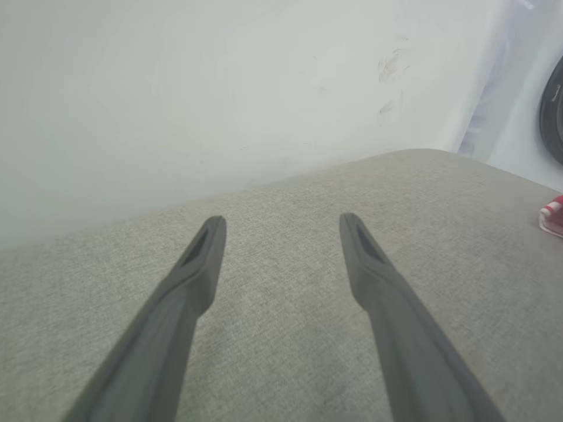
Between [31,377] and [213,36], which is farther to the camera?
[213,36]

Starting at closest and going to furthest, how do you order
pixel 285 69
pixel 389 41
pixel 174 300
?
pixel 174 300, pixel 285 69, pixel 389 41

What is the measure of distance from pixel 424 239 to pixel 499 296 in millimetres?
68

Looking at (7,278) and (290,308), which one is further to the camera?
(7,278)

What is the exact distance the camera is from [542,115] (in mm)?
745

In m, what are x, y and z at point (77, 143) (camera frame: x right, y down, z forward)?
(-0.244, -0.082, 0.350)

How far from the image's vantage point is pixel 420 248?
0.230 meters

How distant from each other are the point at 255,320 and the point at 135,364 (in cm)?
11.5

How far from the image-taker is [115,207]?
0.410m

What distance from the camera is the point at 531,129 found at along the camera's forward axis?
0.776 meters

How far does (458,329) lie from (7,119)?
1.474 ft

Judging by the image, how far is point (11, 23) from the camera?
0.883 feet

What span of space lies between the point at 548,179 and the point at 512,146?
158 mm

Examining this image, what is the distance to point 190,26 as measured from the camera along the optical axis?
358 millimetres

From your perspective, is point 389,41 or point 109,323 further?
point 389,41

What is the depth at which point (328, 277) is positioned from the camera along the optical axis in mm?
197

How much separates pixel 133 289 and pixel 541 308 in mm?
268

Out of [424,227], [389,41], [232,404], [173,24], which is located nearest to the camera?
[232,404]

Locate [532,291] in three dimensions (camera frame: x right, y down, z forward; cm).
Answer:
(18.0, 5.8, 19.4)

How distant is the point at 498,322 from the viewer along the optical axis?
0.560 feet

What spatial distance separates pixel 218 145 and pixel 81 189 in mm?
192

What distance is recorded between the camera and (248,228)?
0.246 m

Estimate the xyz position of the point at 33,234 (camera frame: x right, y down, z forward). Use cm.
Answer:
(-31.0, 3.0, 36.7)
